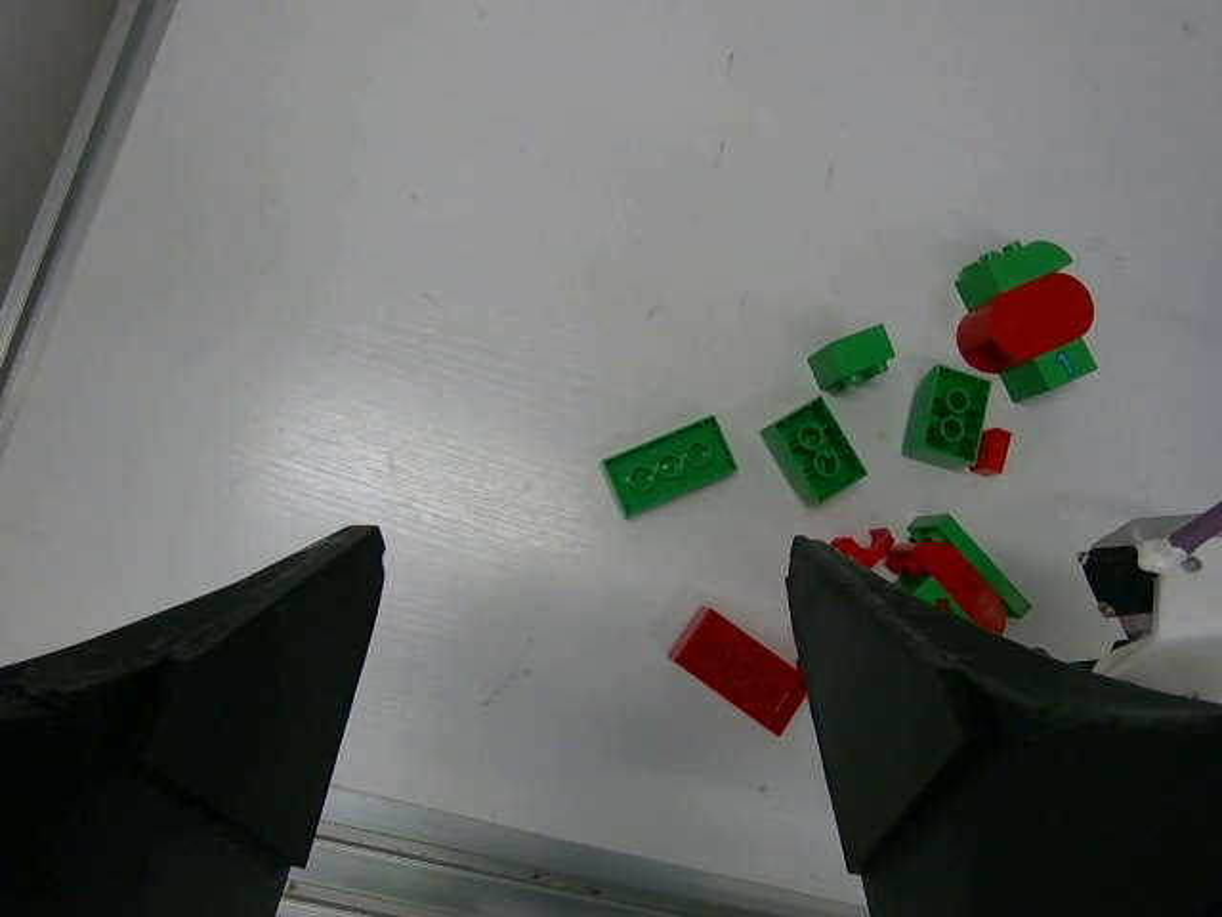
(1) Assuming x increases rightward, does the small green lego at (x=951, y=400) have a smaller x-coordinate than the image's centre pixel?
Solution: No.
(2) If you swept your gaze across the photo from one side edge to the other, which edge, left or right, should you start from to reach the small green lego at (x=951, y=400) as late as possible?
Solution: Left.
